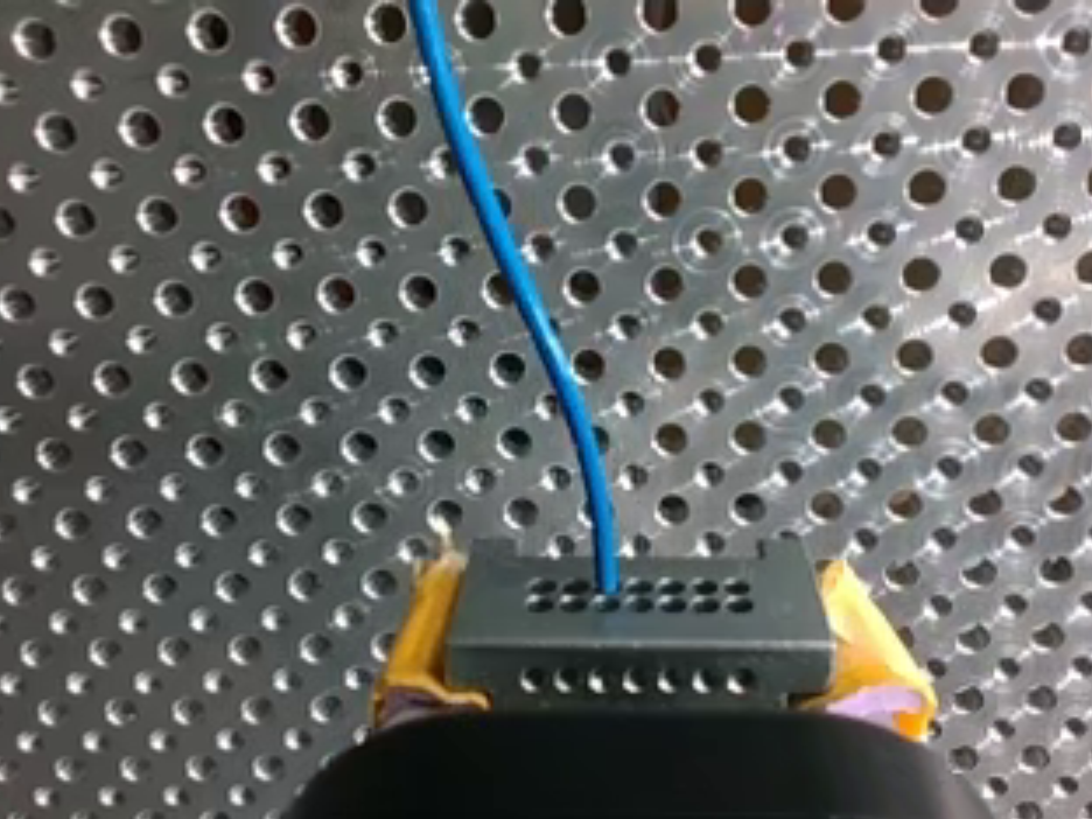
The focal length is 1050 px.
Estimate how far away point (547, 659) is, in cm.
12.1
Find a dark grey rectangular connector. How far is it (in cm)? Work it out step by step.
Location: (708, 635)
Edge pixels: (453, 623), (827, 623)
Size in pixels = 827 - 453 = 374 px
True size ≈ 4.4 cm
Distance from the camera = focal length · true size / size in pixels = 1050 · 4.4 / 374 = 12.4 cm
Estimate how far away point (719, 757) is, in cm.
8.7
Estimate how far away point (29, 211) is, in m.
0.25
